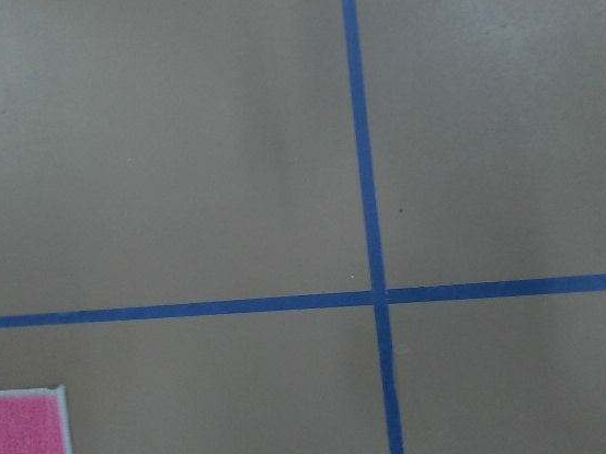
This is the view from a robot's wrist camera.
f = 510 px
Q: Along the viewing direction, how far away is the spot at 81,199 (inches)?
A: 16.9
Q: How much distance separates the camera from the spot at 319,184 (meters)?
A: 0.360
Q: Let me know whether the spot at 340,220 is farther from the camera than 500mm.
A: No
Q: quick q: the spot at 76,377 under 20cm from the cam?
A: No
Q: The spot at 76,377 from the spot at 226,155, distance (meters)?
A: 0.223
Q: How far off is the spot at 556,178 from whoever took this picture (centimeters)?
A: 31.0
